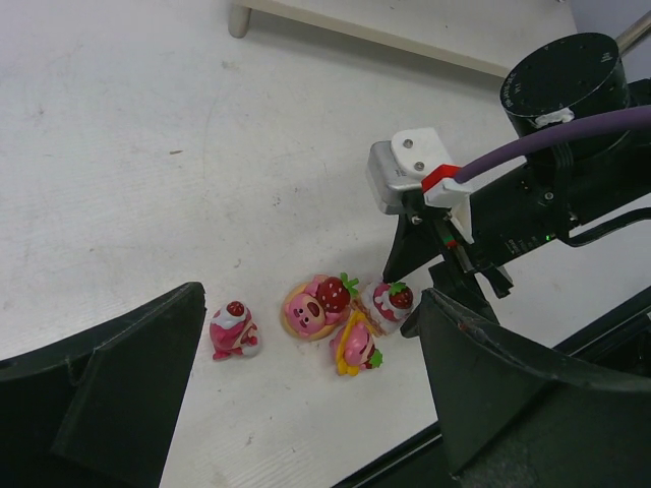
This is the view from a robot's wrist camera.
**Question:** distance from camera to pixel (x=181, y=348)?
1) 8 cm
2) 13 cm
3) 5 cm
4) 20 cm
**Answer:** 2

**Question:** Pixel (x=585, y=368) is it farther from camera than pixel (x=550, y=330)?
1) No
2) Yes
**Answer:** 1

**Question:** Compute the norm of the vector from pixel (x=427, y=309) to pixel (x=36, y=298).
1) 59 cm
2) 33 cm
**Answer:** 2

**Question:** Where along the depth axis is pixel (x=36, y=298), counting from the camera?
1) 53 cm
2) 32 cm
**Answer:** 2

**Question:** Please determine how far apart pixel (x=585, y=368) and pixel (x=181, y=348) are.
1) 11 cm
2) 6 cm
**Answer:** 1

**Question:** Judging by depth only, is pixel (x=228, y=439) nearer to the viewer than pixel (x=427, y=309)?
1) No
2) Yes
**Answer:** 1

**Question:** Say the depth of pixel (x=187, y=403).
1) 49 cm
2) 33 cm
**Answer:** 2

